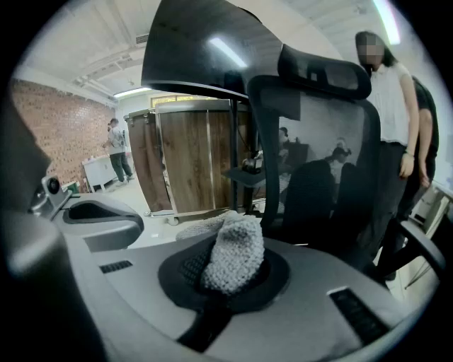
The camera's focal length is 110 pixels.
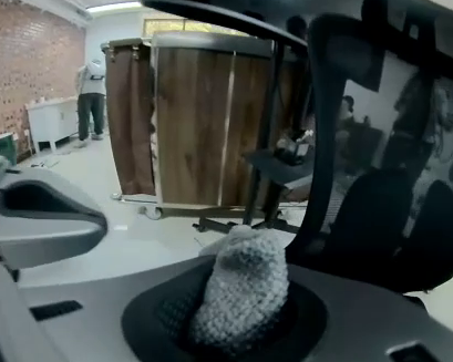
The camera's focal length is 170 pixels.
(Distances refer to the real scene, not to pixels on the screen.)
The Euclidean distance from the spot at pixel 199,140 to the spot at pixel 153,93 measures 31.7 centimetres.
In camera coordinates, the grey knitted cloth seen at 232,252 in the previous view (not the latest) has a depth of 7.2 centimetres.
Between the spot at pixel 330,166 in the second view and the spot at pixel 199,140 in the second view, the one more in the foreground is the spot at pixel 330,166 in the second view.
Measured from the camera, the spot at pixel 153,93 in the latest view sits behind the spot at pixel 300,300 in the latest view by 63.3 centimetres.
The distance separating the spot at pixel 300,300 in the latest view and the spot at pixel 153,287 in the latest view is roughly 6.5 centimetres.
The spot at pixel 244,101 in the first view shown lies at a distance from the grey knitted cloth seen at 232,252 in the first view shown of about 58.0 centimetres.
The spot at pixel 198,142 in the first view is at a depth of 74.9 centimetres.
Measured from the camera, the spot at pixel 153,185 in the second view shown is 93.0 centimetres away.
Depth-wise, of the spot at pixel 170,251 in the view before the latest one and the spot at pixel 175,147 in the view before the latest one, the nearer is the spot at pixel 170,251 in the view before the latest one.
